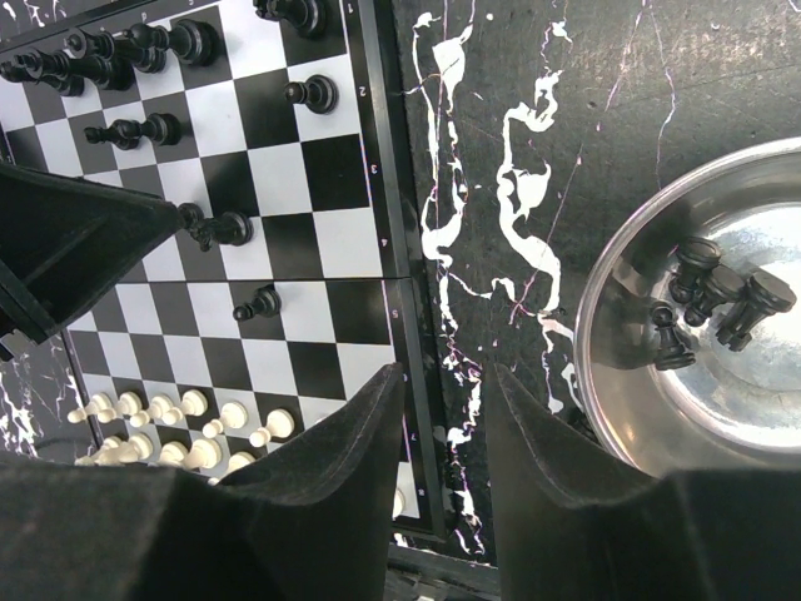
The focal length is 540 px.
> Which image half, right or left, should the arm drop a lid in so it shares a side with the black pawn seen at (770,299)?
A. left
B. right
B
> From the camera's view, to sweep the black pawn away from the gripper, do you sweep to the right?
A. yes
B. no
A
